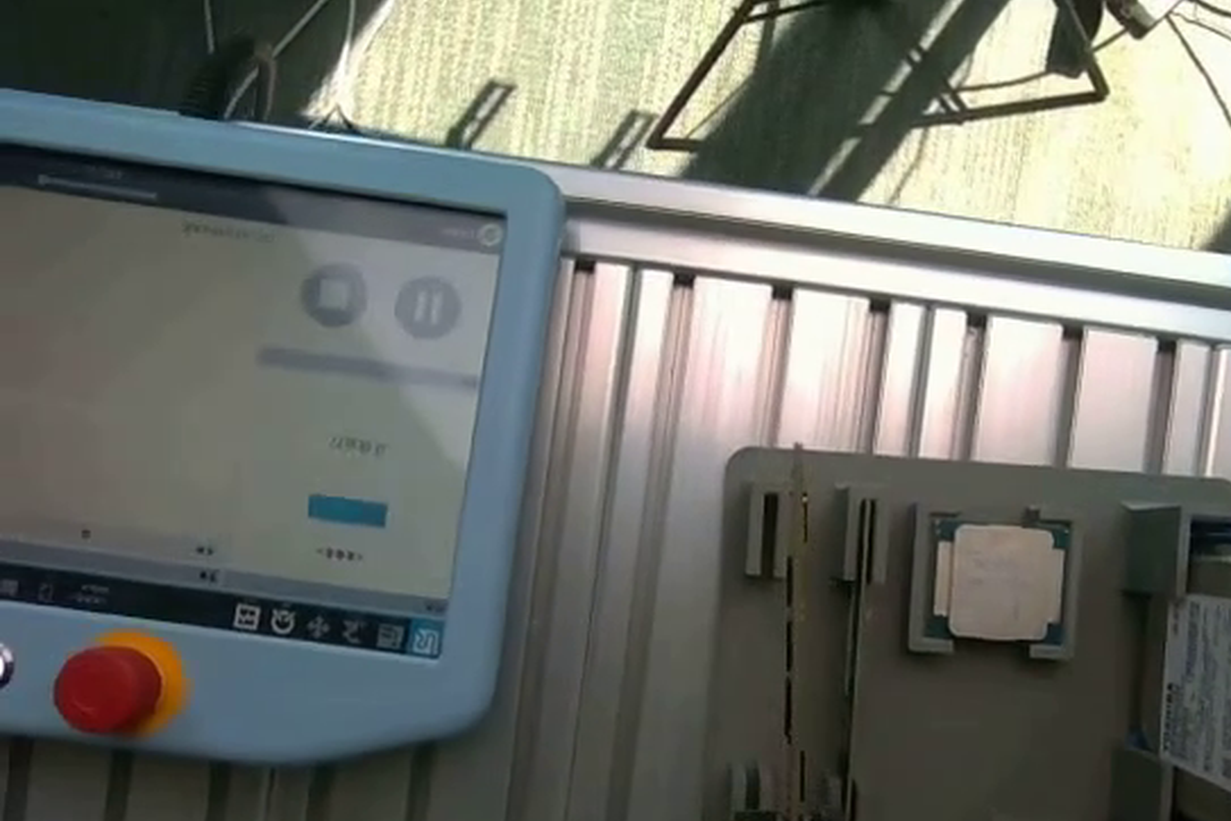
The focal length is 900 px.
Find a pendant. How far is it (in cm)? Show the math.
Pixel: (227, 398)
Opposite edges: (207, 757), (284, 133)
Size in pixels = √((284 - 207)² + (757 - 133)²) = 629 px
Physical size ≈ 22.5 cm
Depth = focal length × physical size / size in pixels = 900 × 22.5 / 629 = 32.2 cm
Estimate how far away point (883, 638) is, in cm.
35.2
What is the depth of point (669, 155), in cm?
118.5
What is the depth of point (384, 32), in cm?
119.1
